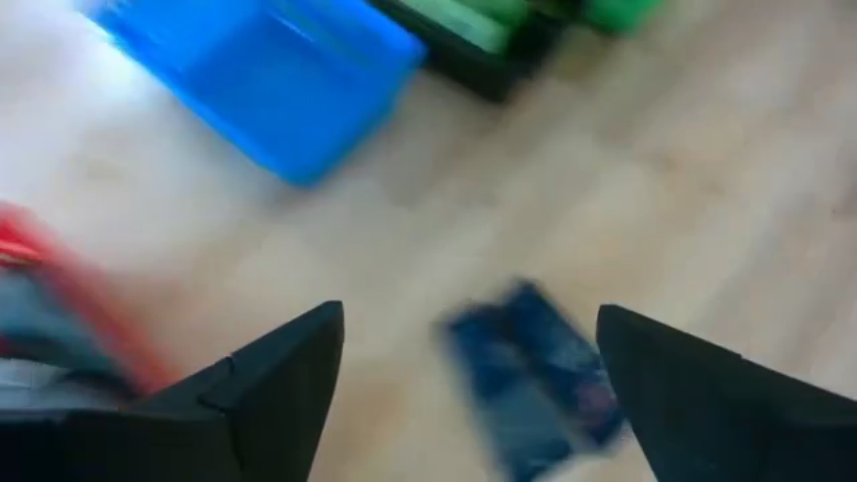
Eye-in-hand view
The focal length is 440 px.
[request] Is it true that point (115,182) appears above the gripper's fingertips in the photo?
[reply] Yes
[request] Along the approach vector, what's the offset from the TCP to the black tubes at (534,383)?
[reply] 104 millimeters
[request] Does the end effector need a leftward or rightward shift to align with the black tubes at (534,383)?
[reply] Right
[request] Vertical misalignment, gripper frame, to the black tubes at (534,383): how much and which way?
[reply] Down by 99 millimeters
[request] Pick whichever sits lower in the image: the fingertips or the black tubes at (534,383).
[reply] The black tubes at (534,383)
